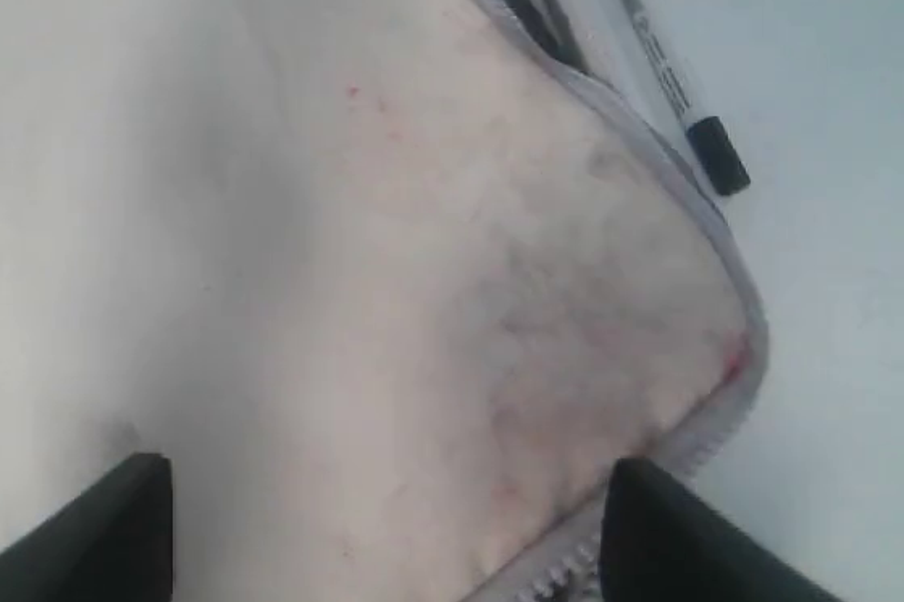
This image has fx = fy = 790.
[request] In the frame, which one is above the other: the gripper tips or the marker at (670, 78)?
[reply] The marker at (670, 78) appears above the gripper tips in the frame.
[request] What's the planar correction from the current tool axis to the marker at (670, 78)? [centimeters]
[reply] It's 11.8 cm to the right and 3.9 cm up in the gripper's frame.
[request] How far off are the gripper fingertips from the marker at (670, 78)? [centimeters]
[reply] That's about 27.4 cm.
